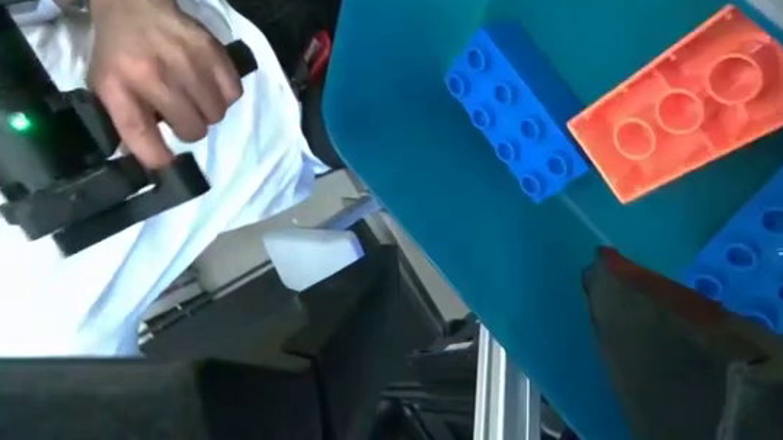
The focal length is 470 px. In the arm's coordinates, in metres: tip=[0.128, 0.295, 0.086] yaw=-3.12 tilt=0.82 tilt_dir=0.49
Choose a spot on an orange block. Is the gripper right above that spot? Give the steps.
Orange block: at (700, 102)
Going straight down, the gripper lands at: (637, 138)
Gap right in the picture ≈ 0.013 m
Gap up in the picture ≈ 0.018 m
Picture right, in the arm's axes = (cos(yaw), sin(yaw)) = (cos(-3.12), sin(-3.12)) = (-1.000, -0.022)
Picture up, in the arm's axes = (-sin(yaw), cos(yaw)) = (0.022, -1.000)
Move = gap right × picture right + gap up × picture up = 0.013 × (-1.000, -0.022) + 0.018 × (0.022, -1.000) = (-0.013, -0.018) m
New position = tip + move = (0.128, 0.295) + (-0.013, -0.018) = (0.115, 0.277) m
Length of the move = √((-0.013)² + (-0.018)²) = 0.022 m
Lined up (within 0.02 m)? 0.022 ≥ 0.02, so no
